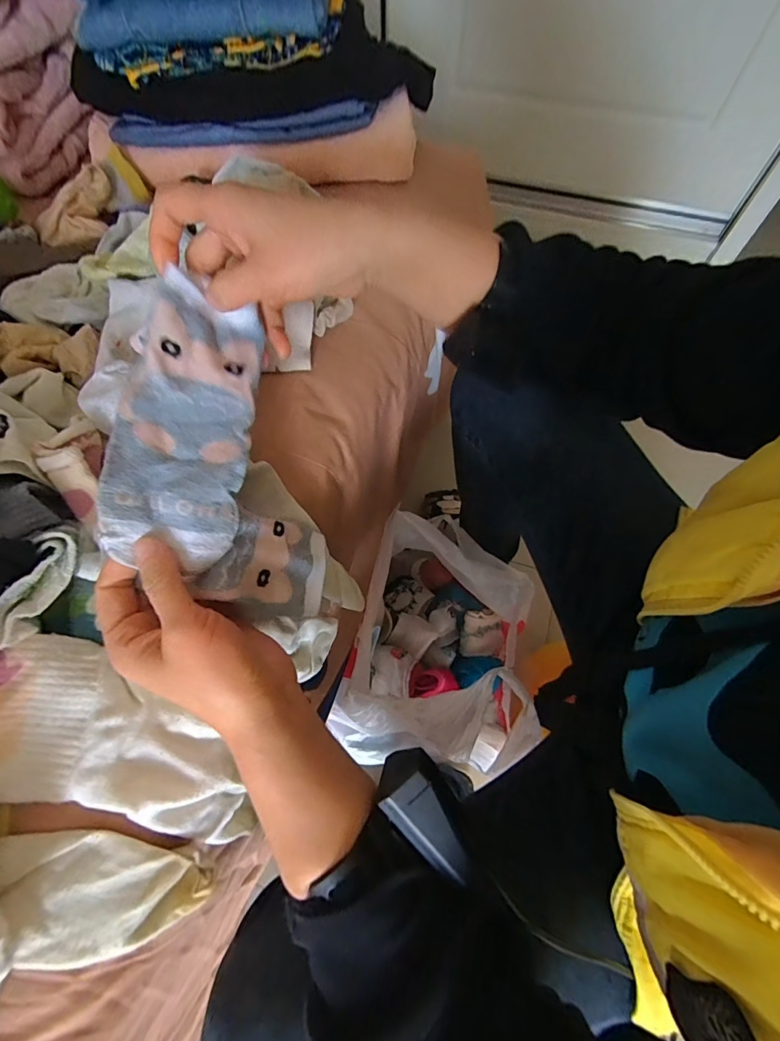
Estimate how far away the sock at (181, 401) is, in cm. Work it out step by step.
Opposite edges: (175, 266), (130, 566)
Real size: about 18.5 cm
Apparent size = sqrt((175 - 130)^2 + (566 - 266)^2) = 303 px
Focal length: about 420 px
Depth = focal length * real size / apparent size = 420 * 18.5 / 303 = 25.6 cm
